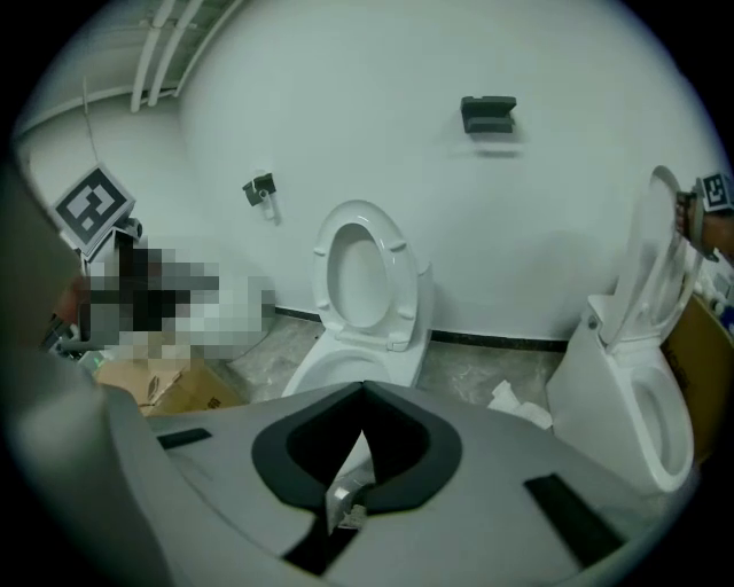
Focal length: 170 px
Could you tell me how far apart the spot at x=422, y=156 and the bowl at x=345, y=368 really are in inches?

33.3in.

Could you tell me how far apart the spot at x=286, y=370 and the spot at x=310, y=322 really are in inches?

18.0in.

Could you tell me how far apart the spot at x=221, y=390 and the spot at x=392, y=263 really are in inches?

39.0in.

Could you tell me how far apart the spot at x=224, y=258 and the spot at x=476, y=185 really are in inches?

83.7in.

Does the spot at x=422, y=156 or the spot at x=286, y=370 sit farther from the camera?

The spot at x=286, y=370.

